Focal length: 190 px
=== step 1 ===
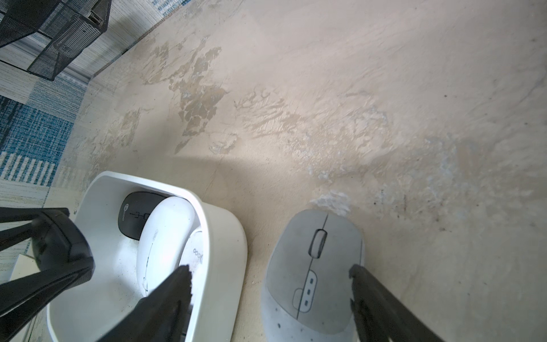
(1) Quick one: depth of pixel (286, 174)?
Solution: roughly 192 mm
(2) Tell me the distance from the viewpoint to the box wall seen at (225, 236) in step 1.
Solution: roughly 150 mm
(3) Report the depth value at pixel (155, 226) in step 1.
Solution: roughly 208 mm
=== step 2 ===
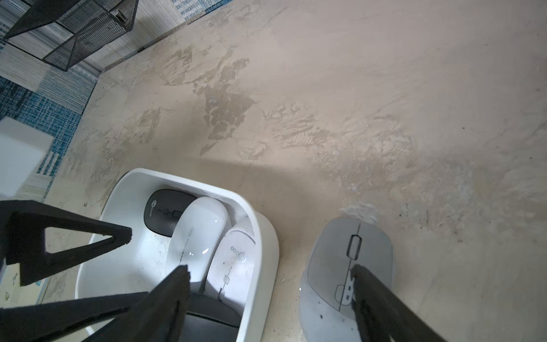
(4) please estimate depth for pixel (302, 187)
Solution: roughly 219 mm
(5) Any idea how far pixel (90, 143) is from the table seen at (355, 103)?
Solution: roughly 663 mm
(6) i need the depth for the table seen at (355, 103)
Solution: roughly 222 mm
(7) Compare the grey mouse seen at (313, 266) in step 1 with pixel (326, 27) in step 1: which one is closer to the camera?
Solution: the grey mouse seen at (313, 266) in step 1
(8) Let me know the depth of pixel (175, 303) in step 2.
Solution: roughly 84 mm
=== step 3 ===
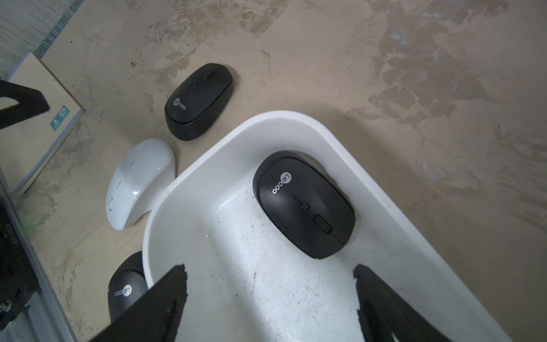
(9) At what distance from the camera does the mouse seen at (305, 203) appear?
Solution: roughly 162 mm
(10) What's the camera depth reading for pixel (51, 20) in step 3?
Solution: roughly 419 mm
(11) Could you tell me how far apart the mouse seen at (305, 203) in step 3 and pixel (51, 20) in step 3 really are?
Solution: roughly 659 mm
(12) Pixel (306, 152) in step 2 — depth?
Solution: roughly 229 mm
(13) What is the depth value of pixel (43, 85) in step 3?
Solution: roughly 363 mm
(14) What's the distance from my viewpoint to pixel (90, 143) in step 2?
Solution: roughly 523 mm
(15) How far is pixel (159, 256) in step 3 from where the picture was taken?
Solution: roughly 158 mm
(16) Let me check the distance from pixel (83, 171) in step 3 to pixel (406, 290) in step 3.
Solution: roughly 418 mm
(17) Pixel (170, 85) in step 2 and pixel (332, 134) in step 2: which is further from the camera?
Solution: pixel (170, 85) in step 2
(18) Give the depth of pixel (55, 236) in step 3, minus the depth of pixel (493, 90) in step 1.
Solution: 141 mm
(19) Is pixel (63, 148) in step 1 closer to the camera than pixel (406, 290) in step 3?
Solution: no
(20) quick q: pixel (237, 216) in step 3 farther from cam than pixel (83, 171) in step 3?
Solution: no
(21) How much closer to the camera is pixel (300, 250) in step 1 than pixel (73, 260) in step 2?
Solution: 45 mm
